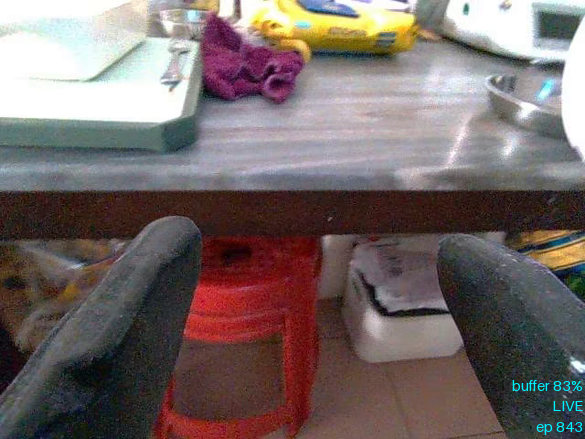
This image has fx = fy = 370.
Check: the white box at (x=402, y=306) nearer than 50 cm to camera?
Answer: No.
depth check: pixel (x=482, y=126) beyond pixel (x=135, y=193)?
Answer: Yes.
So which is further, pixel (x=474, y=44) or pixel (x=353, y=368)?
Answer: Pixel (x=353, y=368).
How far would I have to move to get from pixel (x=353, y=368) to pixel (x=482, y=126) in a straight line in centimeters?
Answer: 76.0 cm.
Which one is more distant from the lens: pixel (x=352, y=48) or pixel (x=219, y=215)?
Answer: Pixel (x=352, y=48).
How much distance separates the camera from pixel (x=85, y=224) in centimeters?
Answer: 29.0 cm.
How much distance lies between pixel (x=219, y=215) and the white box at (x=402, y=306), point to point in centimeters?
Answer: 63.3 cm.
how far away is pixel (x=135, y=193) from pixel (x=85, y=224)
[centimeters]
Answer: 5.8 cm.
